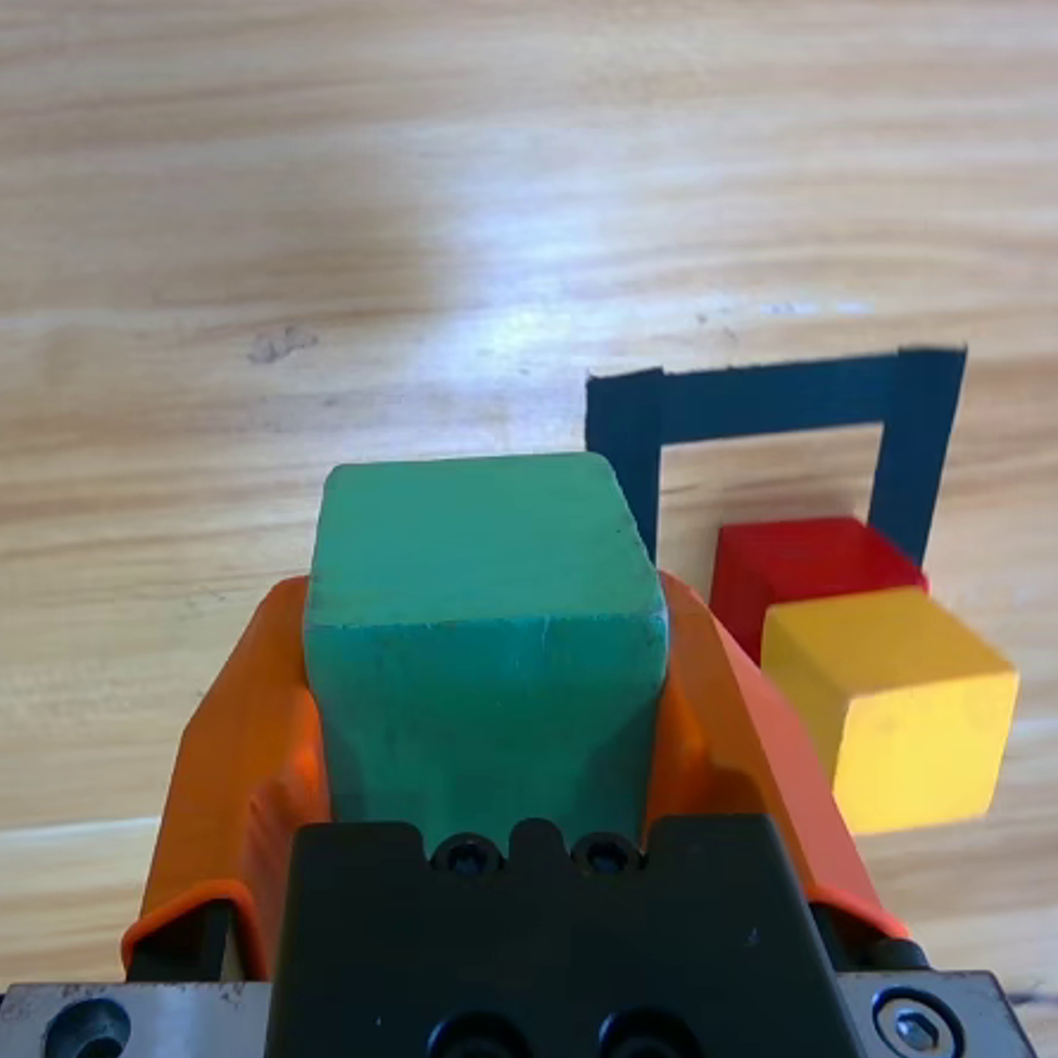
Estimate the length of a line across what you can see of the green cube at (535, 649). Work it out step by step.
Actual size ≈ 4.1 cm
Endpoints: (307, 661), (668, 643)
Size in pixels = √((668 − 307)² + (661 − 643)²) = 361 px
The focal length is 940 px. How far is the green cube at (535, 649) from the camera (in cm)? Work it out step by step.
Distance from the camera = focal length × actual size ÷ size in pixels = 940 × 4.1 ÷ 361 = 10.7 cm
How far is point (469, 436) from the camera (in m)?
0.24
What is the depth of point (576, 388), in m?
0.24
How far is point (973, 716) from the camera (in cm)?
20.0
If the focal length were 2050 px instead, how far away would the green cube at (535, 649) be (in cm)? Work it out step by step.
Distance from the camera = focal length × actual size ÷ size in pixels = 2050 × 4.1 ÷ 361 = 23.3 cm
